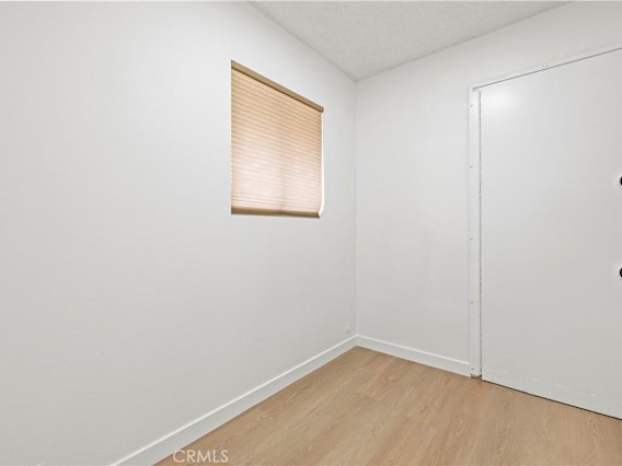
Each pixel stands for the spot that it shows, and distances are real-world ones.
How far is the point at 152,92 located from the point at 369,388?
2.35 m

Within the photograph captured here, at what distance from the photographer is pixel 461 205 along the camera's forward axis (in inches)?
93.8

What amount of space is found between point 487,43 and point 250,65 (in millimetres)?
1816

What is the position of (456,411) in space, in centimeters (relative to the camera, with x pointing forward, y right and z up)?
(189, 93, -115)

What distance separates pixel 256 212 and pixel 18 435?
1.47 metres

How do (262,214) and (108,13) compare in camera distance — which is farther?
(262,214)

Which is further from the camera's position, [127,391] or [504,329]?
[504,329]

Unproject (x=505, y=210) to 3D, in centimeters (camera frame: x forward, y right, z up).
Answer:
(218, 144, 17)

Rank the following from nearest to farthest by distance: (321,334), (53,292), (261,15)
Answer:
(53,292)
(261,15)
(321,334)

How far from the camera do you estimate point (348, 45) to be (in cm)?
242

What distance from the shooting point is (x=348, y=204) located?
2931 mm

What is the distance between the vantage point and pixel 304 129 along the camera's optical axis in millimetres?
2452

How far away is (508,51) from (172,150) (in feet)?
8.02

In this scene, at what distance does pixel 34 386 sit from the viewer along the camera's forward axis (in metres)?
1.16

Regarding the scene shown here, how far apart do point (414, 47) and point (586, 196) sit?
1.68 m

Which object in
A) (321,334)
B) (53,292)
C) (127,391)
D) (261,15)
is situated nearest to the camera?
(53,292)

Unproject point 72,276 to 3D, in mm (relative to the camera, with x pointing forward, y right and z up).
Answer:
(1251, -995, -181)

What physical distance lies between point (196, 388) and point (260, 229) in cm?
102

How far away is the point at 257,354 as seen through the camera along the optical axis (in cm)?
203

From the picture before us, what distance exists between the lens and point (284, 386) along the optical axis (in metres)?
2.21

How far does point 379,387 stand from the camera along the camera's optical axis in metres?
2.21

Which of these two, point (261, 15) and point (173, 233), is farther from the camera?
point (261, 15)

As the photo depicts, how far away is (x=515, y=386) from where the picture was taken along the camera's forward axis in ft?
7.00
